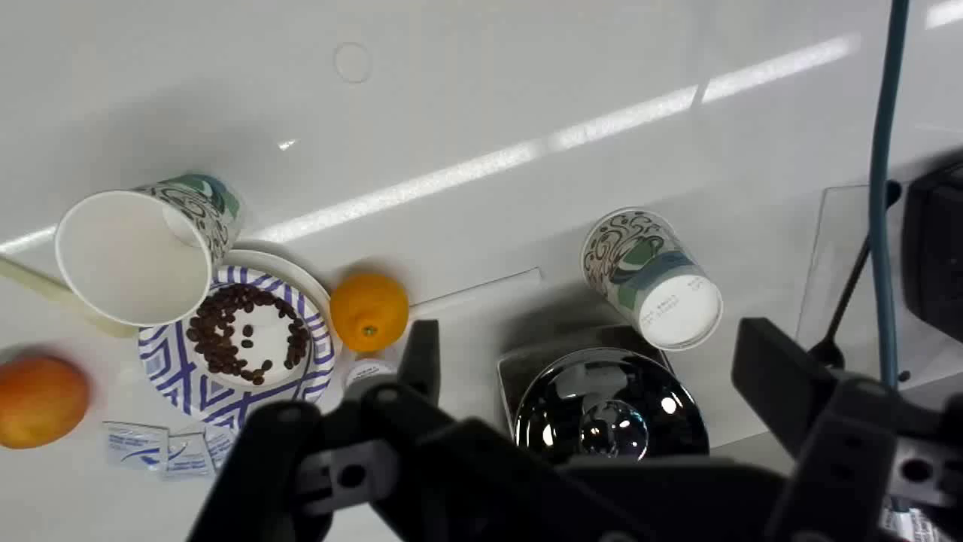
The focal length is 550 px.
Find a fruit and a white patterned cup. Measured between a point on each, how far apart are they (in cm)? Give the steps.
Fruit: at (45, 392), depth ≈ 44.2 cm
White patterned cup: at (145, 238), depth ≈ 40.5 cm
Gap across the image ≈ 15.9 cm
Depth gap = 44.2 - 40.5 = 3.7 cm
Straight-line distance = √(gap across the image² + depth gap²) = √(15.9² + 3.7²) = 16.3 cm
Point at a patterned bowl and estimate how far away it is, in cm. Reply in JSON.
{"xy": [215, 397], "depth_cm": 48.5}
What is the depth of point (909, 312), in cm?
55.9
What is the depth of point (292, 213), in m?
0.452
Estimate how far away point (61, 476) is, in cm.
53.3
